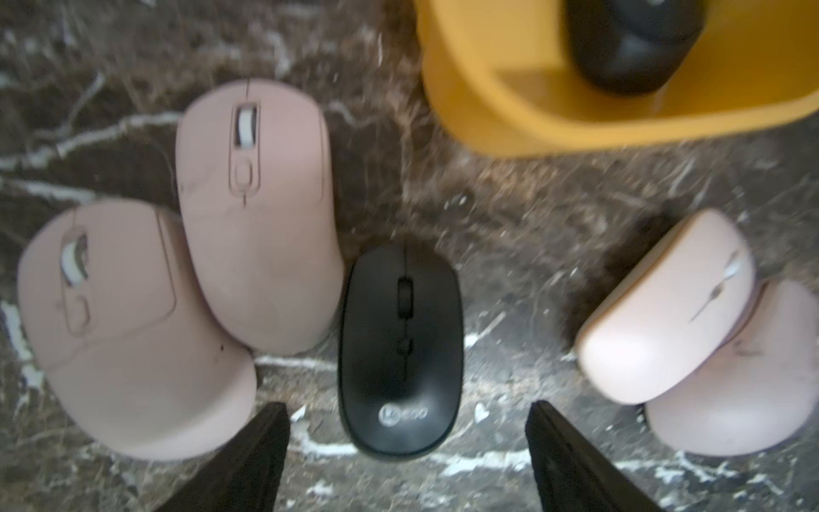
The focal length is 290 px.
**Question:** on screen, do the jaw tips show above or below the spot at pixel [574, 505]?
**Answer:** above

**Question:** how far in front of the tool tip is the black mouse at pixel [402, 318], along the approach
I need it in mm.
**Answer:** 38

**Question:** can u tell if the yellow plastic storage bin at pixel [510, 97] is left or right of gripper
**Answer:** right

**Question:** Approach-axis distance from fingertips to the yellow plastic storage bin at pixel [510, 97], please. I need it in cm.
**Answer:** 2.9

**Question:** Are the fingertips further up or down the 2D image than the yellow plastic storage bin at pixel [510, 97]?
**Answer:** down

